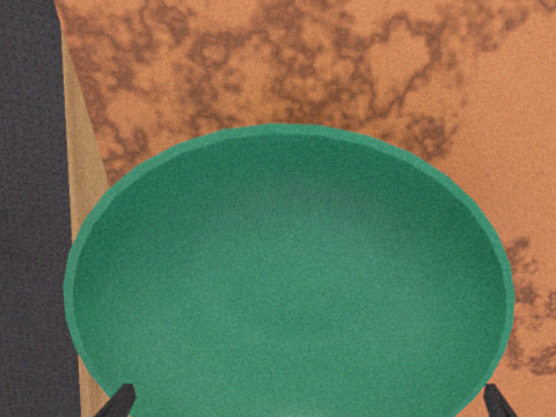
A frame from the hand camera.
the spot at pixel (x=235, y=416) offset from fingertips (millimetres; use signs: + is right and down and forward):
(-39, 65, 48)
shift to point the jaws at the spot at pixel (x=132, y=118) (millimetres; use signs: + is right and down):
(-67, -66)
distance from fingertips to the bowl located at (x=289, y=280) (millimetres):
68
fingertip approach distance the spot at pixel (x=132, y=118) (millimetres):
64
